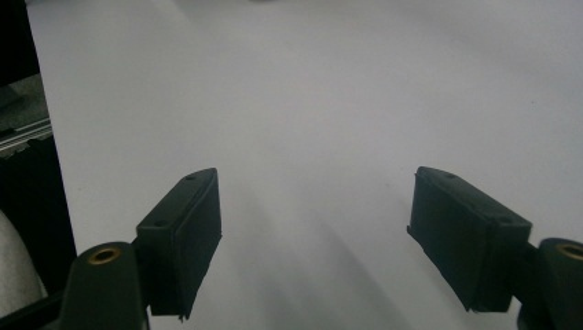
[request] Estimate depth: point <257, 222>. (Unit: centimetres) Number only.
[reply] 14.2
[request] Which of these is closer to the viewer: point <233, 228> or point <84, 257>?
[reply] point <84, 257>
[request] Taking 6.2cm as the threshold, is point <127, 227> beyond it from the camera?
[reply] Yes.
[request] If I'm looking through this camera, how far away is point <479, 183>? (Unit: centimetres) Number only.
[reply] 14.9
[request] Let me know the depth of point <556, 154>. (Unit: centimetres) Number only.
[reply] 15.7
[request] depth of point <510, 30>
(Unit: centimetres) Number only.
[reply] 22.7
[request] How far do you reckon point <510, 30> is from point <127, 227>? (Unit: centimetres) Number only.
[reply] 29.3
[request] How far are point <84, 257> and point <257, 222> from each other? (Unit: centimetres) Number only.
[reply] 8.5
